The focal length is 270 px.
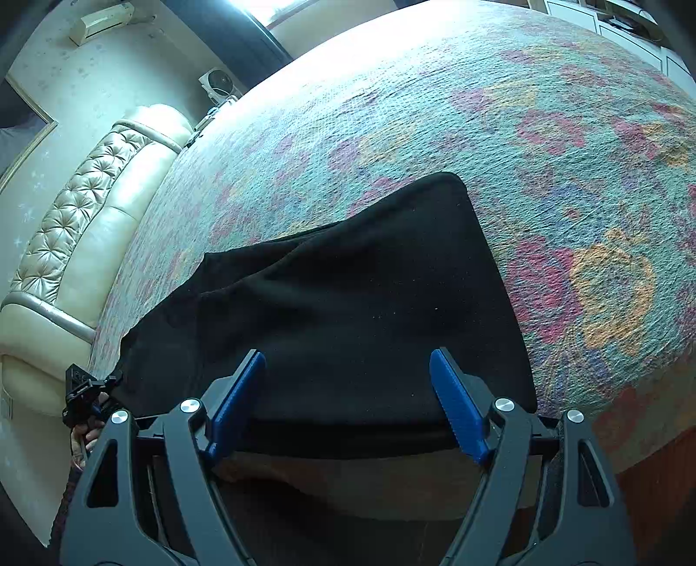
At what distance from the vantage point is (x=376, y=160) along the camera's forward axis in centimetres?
26.1

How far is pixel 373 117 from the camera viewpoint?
0.306m

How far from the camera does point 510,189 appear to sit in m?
0.171

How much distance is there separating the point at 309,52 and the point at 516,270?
1.430 meters

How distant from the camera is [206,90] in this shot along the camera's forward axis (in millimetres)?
1877

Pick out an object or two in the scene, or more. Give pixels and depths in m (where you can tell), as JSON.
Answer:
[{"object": "tufted cream headboard", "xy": [78, 227]}, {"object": "floral bed cover", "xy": [479, 109], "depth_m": 0.220}]

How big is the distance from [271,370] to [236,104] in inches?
58.76

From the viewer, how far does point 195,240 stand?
422 mm

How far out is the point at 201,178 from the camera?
2.106 ft

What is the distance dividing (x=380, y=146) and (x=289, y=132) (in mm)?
248

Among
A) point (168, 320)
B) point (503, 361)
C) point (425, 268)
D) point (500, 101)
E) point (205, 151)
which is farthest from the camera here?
point (205, 151)

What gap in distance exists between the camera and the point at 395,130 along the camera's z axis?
0.270 meters

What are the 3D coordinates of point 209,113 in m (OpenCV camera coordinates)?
(-1.117, -1.322, 1.586)

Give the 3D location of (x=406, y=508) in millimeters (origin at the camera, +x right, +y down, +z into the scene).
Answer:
(33, 136, 115)

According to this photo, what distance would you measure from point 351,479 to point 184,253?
18.10 inches

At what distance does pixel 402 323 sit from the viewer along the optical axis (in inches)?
5.91

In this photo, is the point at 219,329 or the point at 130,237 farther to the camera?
the point at 130,237

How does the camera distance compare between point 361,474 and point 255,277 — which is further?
point 255,277
